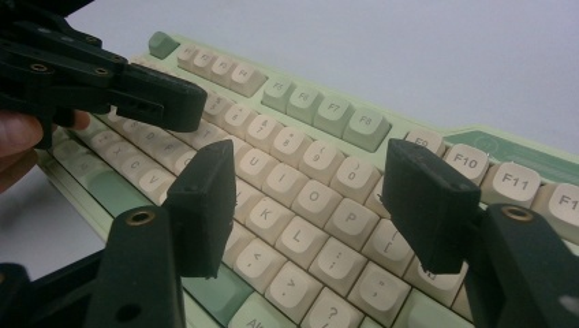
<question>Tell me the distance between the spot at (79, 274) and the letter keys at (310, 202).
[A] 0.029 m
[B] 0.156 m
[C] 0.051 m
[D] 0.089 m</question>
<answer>[D]</answer>
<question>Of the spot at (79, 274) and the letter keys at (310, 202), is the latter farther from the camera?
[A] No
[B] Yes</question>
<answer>[B]</answer>
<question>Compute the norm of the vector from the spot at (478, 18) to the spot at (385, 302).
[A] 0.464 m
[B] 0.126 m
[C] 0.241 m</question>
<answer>[C]</answer>
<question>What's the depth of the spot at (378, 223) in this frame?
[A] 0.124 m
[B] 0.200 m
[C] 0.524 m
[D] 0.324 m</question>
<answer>[A]</answer>
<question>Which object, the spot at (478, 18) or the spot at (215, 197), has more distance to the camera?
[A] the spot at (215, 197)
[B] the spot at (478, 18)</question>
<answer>[B]</answer>
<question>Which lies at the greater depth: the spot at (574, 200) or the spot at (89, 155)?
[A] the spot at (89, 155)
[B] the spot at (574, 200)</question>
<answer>[A]</answer>
